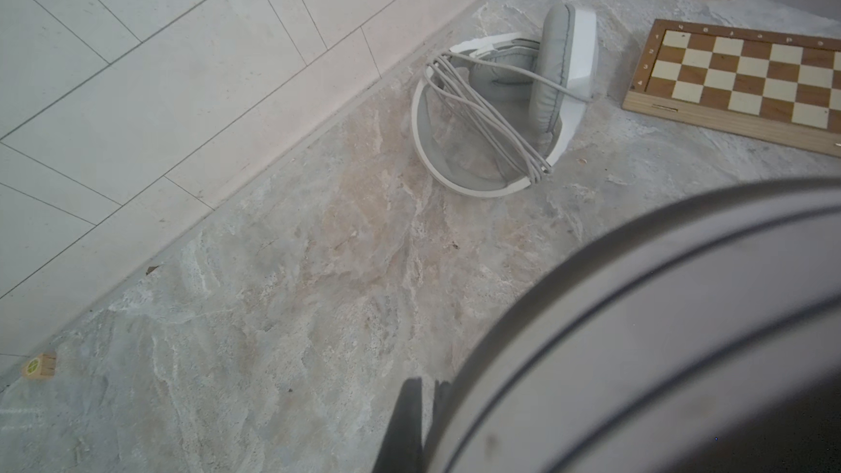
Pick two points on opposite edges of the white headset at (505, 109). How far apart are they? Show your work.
Real span ≈ 18.6 cm
Endpoints: (415, 146), (593, 74)
Span in pixels = √((593 - 415)² + (146 - 74)²) = 192 px
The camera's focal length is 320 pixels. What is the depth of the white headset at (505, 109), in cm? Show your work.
Distance from the camera = focal length · real span / span in pixels = 320 · 18.6 / 192 = 31.0 cm
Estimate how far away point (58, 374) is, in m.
0.42
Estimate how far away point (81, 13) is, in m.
0.30
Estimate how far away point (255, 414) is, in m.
0.34
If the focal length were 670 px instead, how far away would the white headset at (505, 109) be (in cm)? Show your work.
Distance from the camera = focal length · real span / span in pixels = 670 · 18.6 / 192 = 64.9 cm
